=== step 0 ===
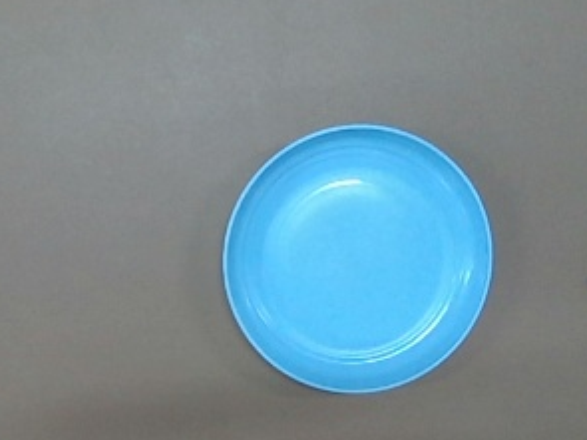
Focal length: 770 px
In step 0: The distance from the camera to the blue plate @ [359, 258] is 590 millimetres.
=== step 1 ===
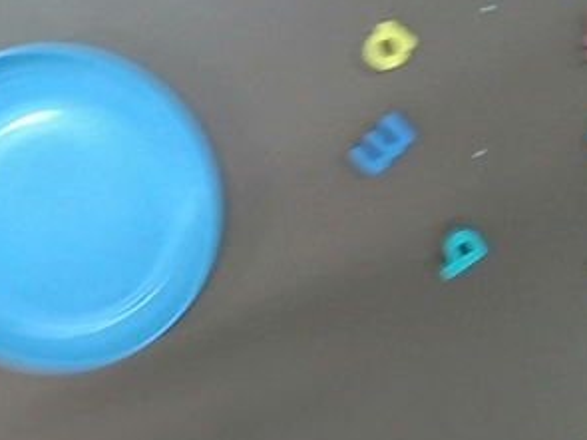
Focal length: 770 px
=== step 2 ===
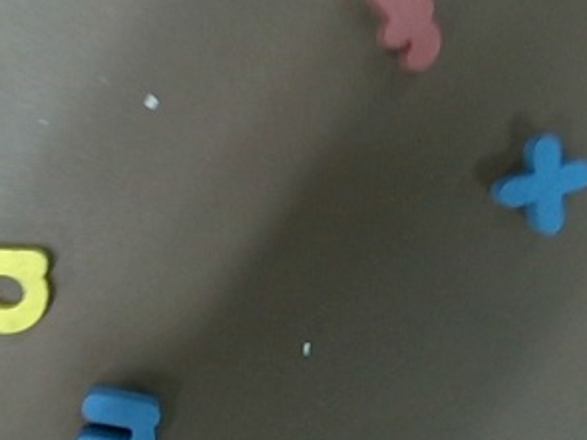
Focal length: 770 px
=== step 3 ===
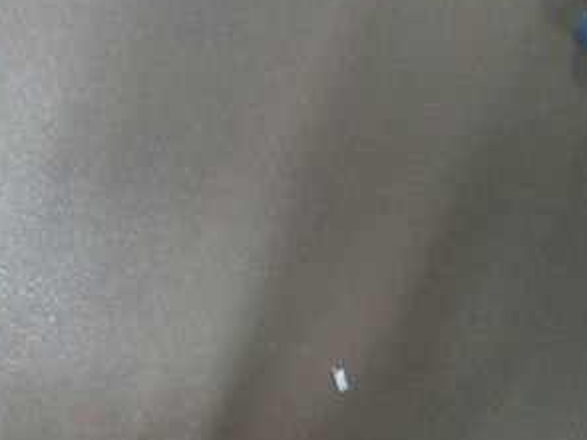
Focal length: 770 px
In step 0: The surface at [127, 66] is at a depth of 579 millimetres.
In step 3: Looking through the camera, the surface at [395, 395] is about 149 millimetres away.
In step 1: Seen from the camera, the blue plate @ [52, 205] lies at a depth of 471 millimetres.
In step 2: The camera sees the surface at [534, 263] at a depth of 256 millimetres.
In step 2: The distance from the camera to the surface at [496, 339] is 257 millimetres.
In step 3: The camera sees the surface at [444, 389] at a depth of 150 millimetres.
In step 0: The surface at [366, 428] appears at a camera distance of 601 millimetres.
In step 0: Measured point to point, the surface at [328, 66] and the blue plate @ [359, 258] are 143 millimetres apart.
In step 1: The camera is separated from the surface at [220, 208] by 499 millimetres.
